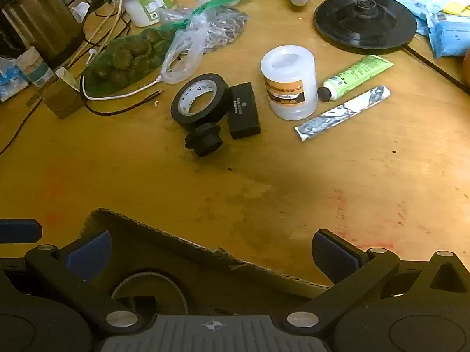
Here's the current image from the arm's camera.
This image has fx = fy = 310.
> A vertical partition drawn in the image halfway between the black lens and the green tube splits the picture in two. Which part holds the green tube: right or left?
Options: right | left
right
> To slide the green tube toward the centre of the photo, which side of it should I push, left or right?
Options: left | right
right
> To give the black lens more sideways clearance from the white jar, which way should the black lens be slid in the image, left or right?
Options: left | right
left
